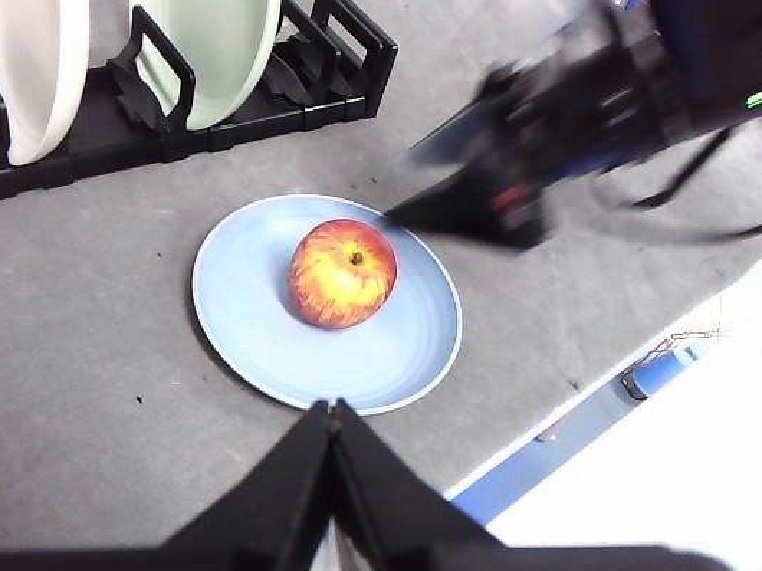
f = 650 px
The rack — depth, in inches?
24.4 in
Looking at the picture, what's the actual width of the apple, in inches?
2.9 in
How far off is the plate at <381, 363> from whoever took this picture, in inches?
18.2 in
